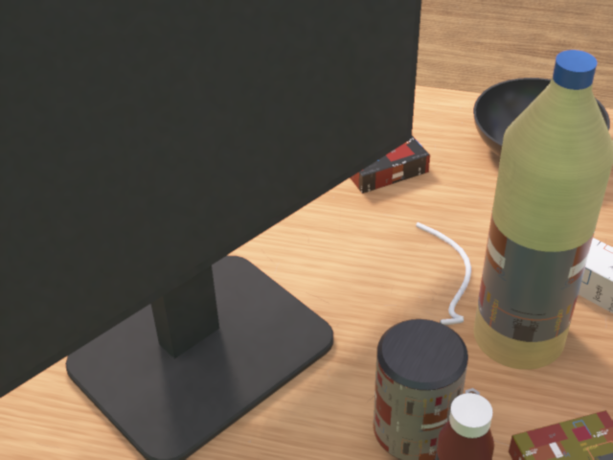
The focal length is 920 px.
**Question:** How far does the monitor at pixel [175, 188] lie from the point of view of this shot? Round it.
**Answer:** ~0.74 m

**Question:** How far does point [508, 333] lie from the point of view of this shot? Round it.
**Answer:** ~0.84 m

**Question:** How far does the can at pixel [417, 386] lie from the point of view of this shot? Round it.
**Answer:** ~0.72 m

